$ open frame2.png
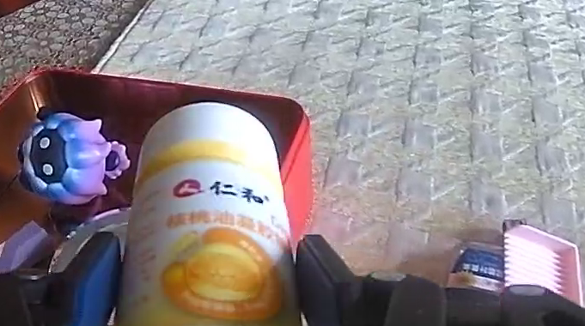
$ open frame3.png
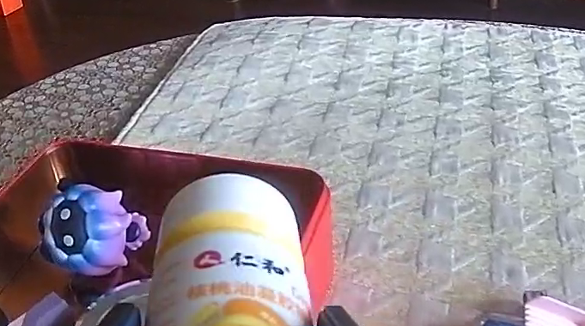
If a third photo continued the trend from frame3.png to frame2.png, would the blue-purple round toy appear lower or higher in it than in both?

Higher.

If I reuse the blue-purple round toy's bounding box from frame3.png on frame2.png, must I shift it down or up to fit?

Up.

